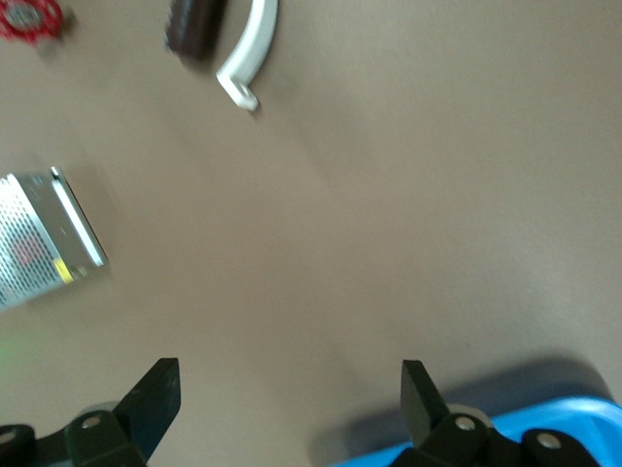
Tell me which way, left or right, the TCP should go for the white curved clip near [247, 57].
Left
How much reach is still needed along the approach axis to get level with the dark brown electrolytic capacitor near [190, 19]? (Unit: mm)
115 millimetres
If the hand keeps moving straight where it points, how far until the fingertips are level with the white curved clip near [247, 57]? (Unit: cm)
11.5 centimetres
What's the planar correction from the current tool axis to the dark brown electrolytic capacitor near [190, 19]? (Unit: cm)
7.6 centimetres to the left; 20.5 centimetres up
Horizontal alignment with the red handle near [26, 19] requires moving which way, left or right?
Left
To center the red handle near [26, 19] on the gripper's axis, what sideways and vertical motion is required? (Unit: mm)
210 millimetres to the left; 217 millimetres up
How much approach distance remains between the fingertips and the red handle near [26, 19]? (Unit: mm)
142 millimetres
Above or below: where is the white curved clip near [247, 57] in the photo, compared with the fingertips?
Above
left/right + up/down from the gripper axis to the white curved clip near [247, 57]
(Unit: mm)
37 millimetres to the left; 179 millimetres up
